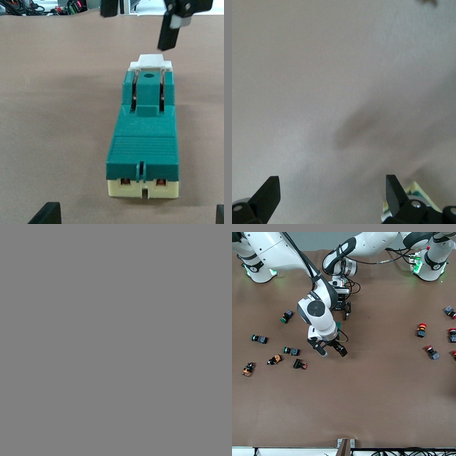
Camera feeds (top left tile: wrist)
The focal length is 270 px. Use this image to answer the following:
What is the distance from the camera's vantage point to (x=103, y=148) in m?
0.217

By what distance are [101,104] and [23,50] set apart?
250mm

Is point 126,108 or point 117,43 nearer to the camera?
point 126,108

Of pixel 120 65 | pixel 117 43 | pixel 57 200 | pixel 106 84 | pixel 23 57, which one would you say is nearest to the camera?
pixel 57 200

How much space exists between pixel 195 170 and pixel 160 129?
0.040m

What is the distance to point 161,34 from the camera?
10.50 inches

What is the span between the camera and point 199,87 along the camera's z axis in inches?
11.93

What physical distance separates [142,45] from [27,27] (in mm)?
297

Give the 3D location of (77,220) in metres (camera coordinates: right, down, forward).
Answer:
(-0.019, 0.063, 0.159)

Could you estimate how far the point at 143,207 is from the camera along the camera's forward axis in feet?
0.527

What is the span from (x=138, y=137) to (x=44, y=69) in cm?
25.0

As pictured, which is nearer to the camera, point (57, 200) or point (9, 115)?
point (57, 200)

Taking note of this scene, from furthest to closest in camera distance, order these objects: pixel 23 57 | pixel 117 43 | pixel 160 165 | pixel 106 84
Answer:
pixel 117 43 > pixel 23 57 > pixel 106 84 > pixel 160 165

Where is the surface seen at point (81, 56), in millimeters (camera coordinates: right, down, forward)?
(-45, -87, 432)

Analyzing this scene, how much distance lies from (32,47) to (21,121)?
258 millimetres

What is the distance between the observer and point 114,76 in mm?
349

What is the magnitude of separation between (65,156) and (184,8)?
6.38 inches

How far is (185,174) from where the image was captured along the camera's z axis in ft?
0.597

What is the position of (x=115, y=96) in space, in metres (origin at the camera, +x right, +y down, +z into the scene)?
(0.004, -0.016, 0.298)

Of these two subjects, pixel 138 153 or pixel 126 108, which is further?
pixel 126 108

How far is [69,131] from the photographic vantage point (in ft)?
0.799

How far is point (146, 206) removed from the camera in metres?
0.161

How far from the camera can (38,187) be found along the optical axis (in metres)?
0.187
